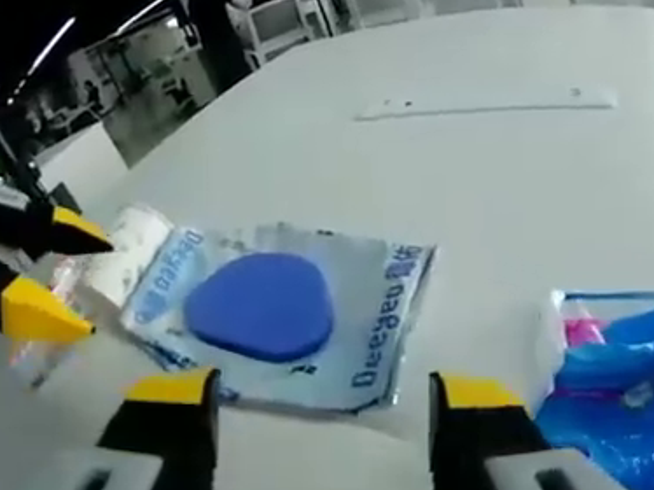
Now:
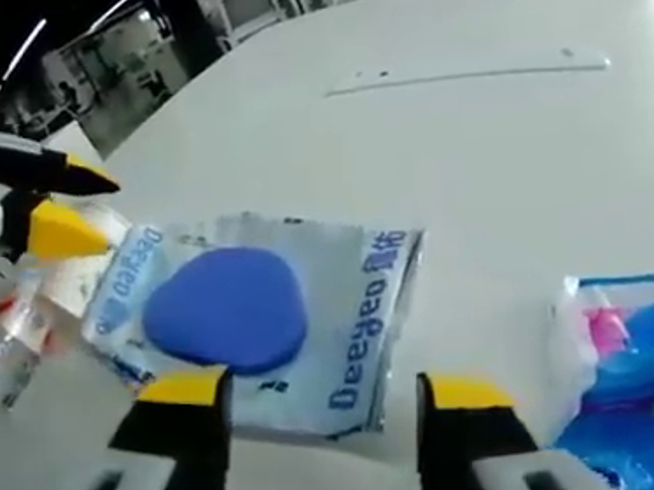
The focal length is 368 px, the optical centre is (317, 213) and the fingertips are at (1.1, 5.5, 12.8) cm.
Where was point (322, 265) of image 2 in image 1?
[349, 270]
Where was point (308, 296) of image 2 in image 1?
[336, 296]
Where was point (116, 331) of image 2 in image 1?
[155, 321]
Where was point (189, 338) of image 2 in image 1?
[226, 330]
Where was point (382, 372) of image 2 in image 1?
[397, 358]
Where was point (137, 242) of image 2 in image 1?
[178, 242]
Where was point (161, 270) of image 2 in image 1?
[201, 269]
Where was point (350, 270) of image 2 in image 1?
[374, 276]
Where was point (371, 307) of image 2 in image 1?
[390, 306]
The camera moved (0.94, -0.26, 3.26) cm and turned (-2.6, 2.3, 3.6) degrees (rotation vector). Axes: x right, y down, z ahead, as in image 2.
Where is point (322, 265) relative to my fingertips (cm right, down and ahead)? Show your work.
Same point in image 1: (349, 270)
Lens distortion: small
Without the rotation = (349, 270) rotated by (2.6, -2.3, -3.6) degrees = (337, 251)
Disparity in x = 337 - 322 = 15 px
Pixels from centre = 337 - 317 = 20 px
Depth = (focal length * move right - pixels from centre * move ahead) / disparity = (368 * 0.94 - 20 * 3.26) / 15 = (345.92 - 65.2) / 15 = 280.72 / 15 = 18.7 cm
Right of the camera = (x - centre x) * depth / focal length = (322 - 317) * 18.7 / 368 = 0.3 cm
Down from the camera = (y - centre y) * depth / focal length = (265 - 213) * 18.7 / 368 = 2.6 cm
From the fingertips = (right, down, depth) - fingertips = (0.3, 2.6, 18.7) - (1.1, 5.5, 12.8) = (-0.8, -2.9, 5.9) cm
Between the fingers? no
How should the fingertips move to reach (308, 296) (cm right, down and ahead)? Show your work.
Same point in image 1: (336, 296)
Lens distortion: small
Without the rotation = (336, 296) rotated by (2.6, -2.3, -3.6) degrees = (326, 278)
Disparity in x = 326 - 308 = 18 px
Pixels from centre = 326 - 317 = 9 px
Depth = (focal length * move right - pixels from centre * move ahead) / disparity = (368 * 0.94 - 9 * 3.26) / 18 = (345.92 - 29.34) / 18 = 316.58 / 18 = 17.6 cm
Right of the camera = (x - centre x) * depth / focal length = (308 - 317) * 17.6 / 368 = -0.4 cm
Down from the camera = (y - centre y) * depth / focal length = (296 - 213) * 17.6 / 368 = 4.0 cm
From the fingertips = (right, down, depth) - fingertips = (-0.4, 4.0, 17.6) - (1.1, 5.5, 12.8) = (-1.5, -1.5, 4.8) cm
Between the fingers? no
